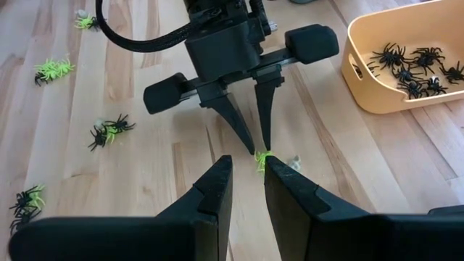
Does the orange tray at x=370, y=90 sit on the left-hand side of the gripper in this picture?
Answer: no
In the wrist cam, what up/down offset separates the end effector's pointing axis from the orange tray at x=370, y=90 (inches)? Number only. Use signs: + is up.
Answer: 0.4
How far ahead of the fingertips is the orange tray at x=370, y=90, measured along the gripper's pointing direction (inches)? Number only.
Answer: 5.4
